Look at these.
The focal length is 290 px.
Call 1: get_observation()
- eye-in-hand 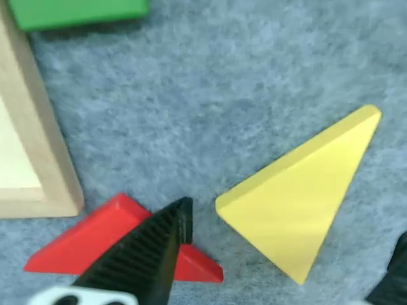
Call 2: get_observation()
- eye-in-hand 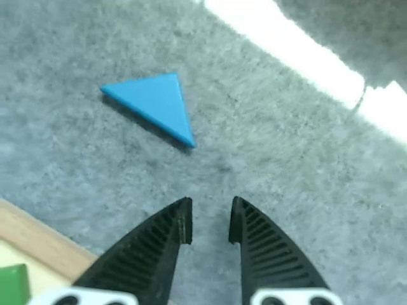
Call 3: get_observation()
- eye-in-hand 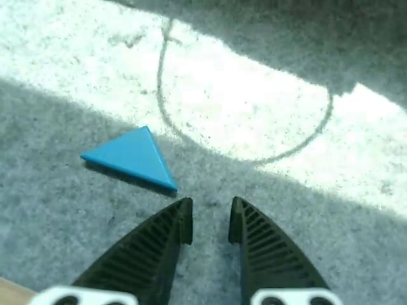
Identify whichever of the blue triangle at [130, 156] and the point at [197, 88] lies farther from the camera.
the point at [197, 88]
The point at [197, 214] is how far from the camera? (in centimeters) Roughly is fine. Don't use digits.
thirteen centimetres
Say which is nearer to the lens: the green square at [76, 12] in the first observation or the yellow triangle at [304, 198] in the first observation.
the green square
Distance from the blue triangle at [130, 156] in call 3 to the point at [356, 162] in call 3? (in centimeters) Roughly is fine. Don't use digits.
eleven centimetres
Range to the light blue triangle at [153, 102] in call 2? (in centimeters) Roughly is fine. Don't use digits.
twelve centimetres
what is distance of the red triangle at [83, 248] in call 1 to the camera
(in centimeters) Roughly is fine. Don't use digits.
twelve centimetres
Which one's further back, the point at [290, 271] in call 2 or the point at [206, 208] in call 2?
the point at [206, 208] in call 2
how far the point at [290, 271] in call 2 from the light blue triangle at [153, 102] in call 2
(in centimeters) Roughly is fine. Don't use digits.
eight centimetres
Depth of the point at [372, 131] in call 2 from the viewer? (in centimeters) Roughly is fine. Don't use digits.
fifteen centimetres
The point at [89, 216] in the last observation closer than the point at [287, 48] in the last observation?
yes
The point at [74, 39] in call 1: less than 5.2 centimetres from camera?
no
